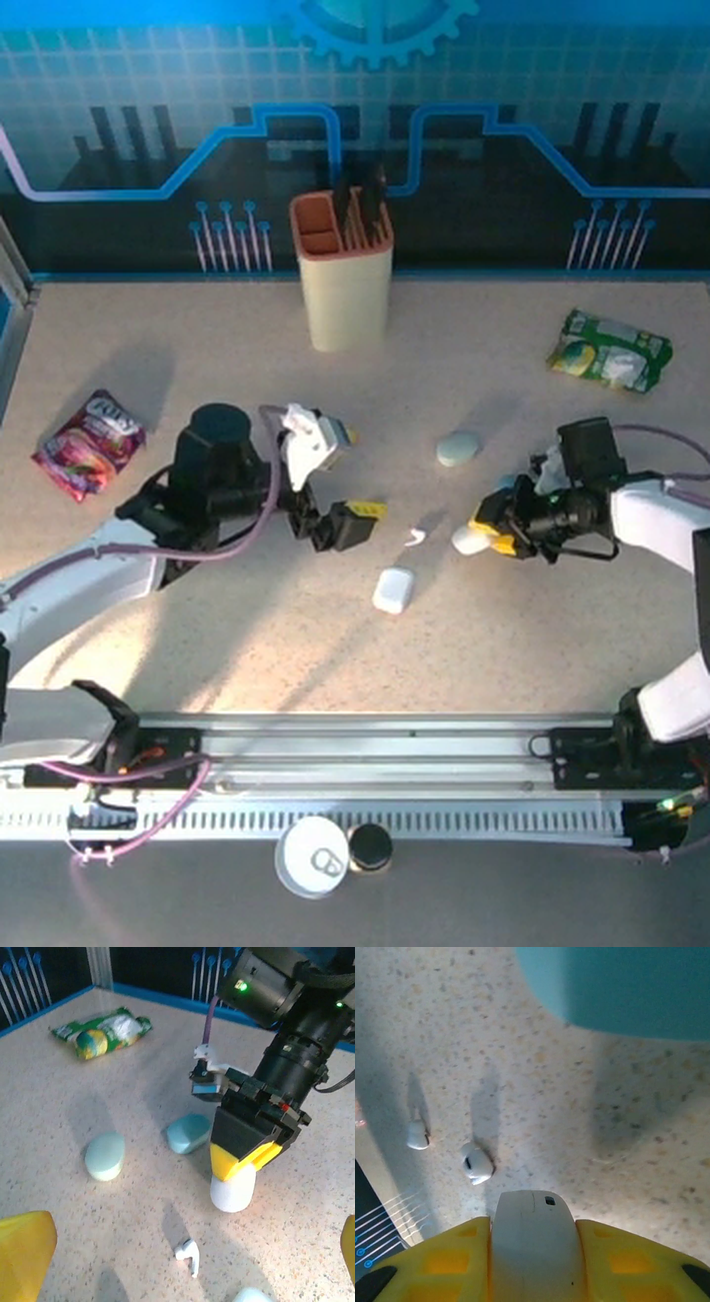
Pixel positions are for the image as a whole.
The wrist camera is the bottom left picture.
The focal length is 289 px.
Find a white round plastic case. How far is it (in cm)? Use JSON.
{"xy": [233, 1189], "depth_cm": 28.7}
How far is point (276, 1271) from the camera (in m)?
0.269
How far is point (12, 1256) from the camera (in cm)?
7.2
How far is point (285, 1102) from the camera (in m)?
0.248
